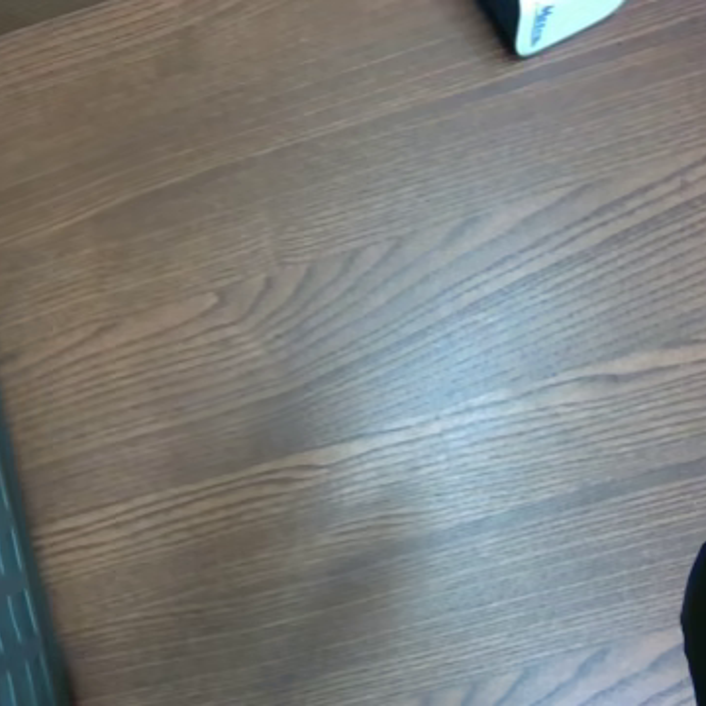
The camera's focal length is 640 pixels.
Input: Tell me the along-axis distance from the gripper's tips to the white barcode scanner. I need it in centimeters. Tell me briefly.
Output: The white barcode scanner: 40.8 centimeters.
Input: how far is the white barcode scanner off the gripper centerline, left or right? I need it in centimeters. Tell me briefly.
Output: Looks like 15.8 centimeters to the right.
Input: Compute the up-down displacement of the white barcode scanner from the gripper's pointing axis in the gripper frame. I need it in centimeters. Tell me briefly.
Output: Around 8.0 centimeters up, I think.
